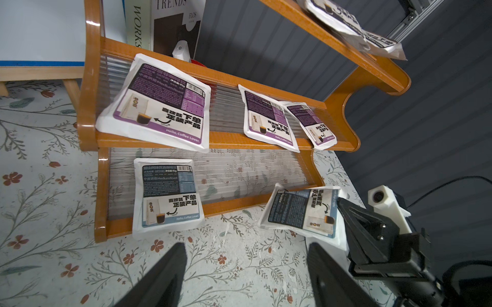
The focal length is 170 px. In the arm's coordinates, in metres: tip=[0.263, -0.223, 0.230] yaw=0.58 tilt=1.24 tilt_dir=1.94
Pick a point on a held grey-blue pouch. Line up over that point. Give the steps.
Held grey-blue pouch: pixel (301, 210)
Spot straight below the gripper: (166, 287)
Gap right in the picture ~ 0.135 m
Gap up in the picture ~ 0.079 m
Picture right, in the arm's axes = (cos(yaw), sin(yaw)) = (cos(0.58), sin(0.58)) = (0.836, 0.548)
Picture up, in the arm's axes = (-sin(yaw), cos(yaw)) = (-0.548, 0.836)
Move = gap right * picture right + gap up * picture up = 0.135 * (0.836, 0.548) + 0.079 * (-0.548, 0.836) = (0.070, 0.140) m
New position = tip + move = (0.263, -0.223) + (0.070, 0.140) = (0.333, -0.083) m
Distance to move = sqrt(0.070**2 + 0.140**2) = 0.157 m
Lined up before moving (within 0.02 m)? 0.157 >= 0.02, so no
